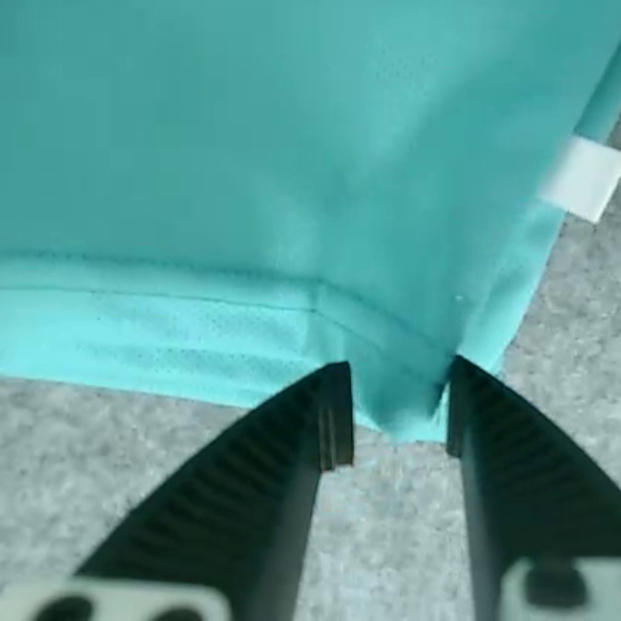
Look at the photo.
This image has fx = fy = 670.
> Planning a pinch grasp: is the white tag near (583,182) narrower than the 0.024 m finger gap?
Yes
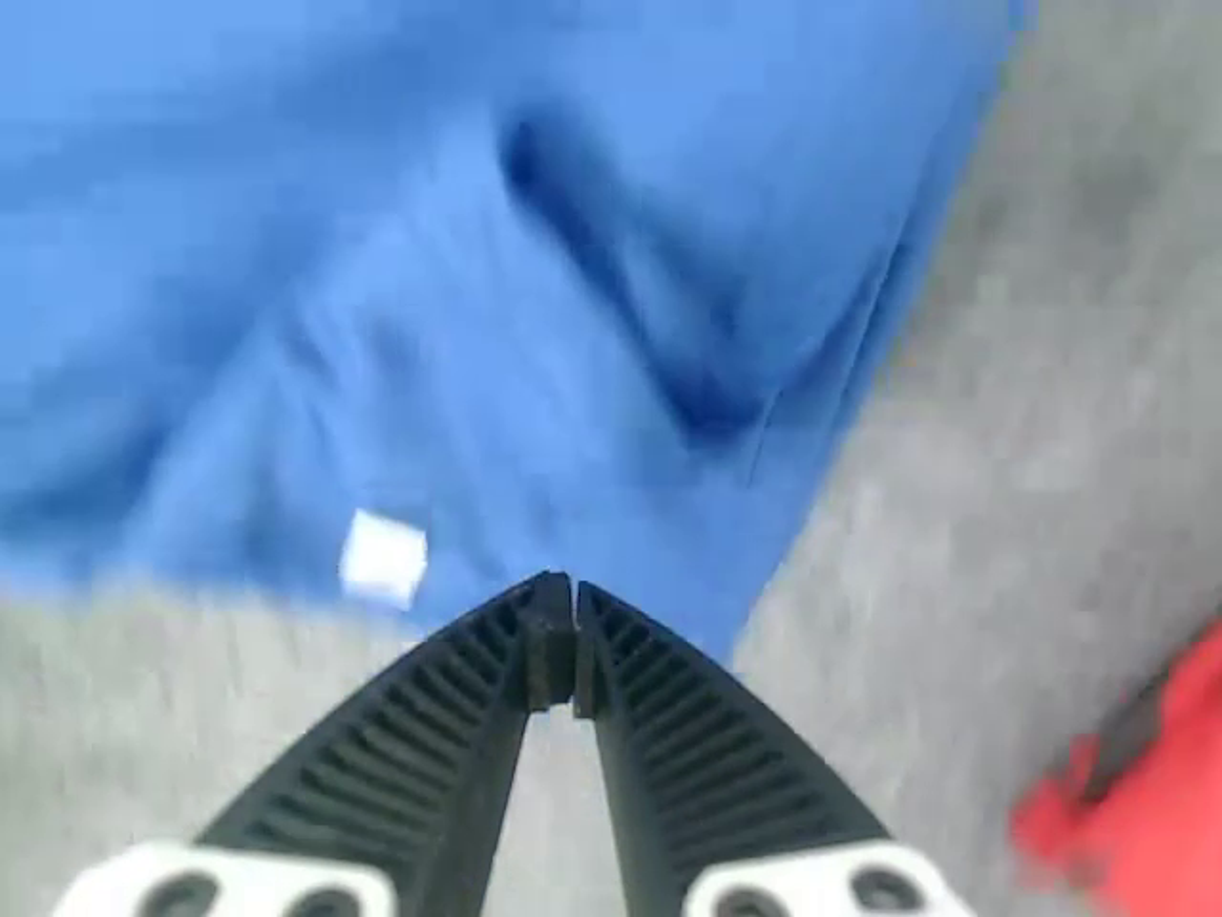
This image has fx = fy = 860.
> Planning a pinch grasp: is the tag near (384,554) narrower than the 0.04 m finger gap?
Yes
